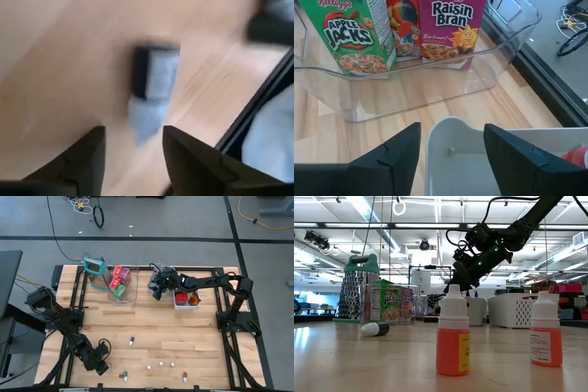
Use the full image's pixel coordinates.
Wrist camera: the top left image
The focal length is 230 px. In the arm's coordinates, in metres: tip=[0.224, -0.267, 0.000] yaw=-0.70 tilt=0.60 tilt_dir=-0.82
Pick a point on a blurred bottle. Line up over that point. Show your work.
Blurred bottle: pixel (150, 89)
Spot straight below the gripper: (122, 127)
Offset right in the image ~ 0.006 m
Offset up in the image ~ 0.024 m
Image right, in the arm's axes = (cos(yaw), sin(yaw)) = (cos(-0.70), sin(-0.70)) = (0.765, -0.644)
Image up, in the arm's axes = (-sin(yaw), cos(yaw)) = (0.644, 0.765)
Move = offset right * image right + offset up * image up = 0.006 * (0.765, -0.644) + 0.024 * (0.644, 0.765) = (0.020, 0.014) m
New position = tip + move = (0.224, -0.267) + (0.020, 0.014) = (0.244, -0.253) m
Distance to move = sqrt(0.020**2 + 0.014**2) = 0.024 m
Lined up before moving (within 0.02 m)? 0.024 >= 0.02, so no
